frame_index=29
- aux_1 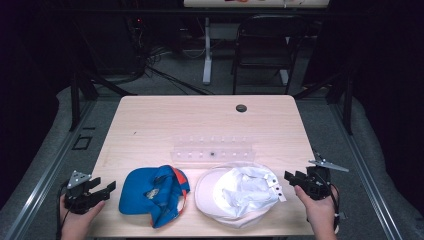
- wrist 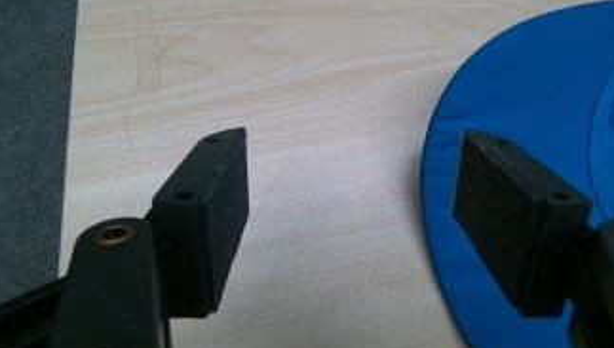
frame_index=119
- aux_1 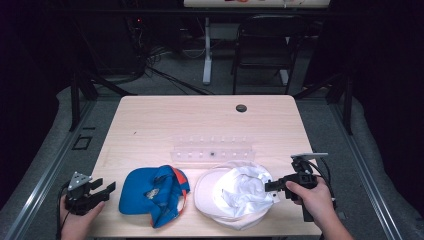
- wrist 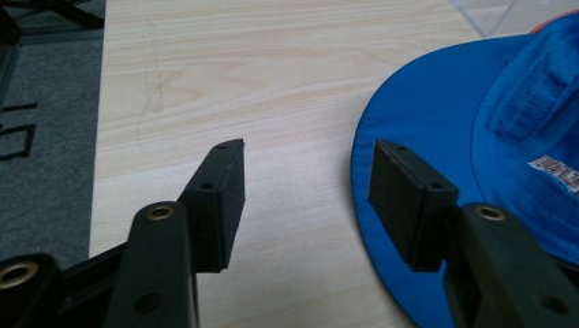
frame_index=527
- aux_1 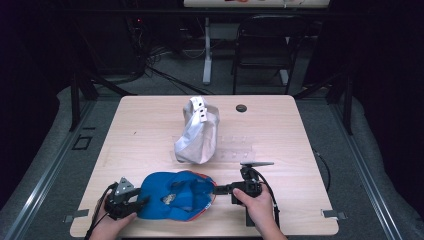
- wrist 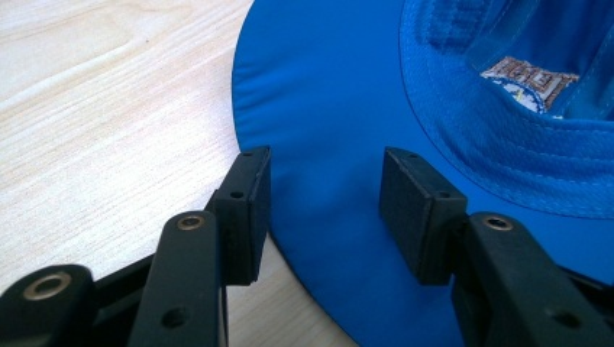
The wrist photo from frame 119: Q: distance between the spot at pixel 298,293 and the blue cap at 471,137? Roughly 0.124 m
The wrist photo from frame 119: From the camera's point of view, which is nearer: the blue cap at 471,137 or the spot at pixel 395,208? The spot at pixel 395,208
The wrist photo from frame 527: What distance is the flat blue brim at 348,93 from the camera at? Roughly 0.124 m
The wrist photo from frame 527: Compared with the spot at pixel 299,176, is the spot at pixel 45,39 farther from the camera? Yes
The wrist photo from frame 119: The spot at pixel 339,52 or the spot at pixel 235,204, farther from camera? The spot at pixel 339,52
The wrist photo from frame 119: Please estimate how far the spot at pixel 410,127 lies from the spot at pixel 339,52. Roughly 0.089 m
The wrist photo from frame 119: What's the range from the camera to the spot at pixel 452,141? Roughly 0.160 m
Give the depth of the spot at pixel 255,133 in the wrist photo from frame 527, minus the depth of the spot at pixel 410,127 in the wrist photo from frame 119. -0.040 m
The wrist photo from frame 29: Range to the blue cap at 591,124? Roughly 0.156 m
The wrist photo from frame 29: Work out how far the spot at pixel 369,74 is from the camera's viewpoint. Roughly 0.189 m
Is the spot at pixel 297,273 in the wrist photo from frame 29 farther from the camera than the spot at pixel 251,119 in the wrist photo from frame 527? Yes
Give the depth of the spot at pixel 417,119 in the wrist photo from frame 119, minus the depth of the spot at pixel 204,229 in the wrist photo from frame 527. 0.088 m
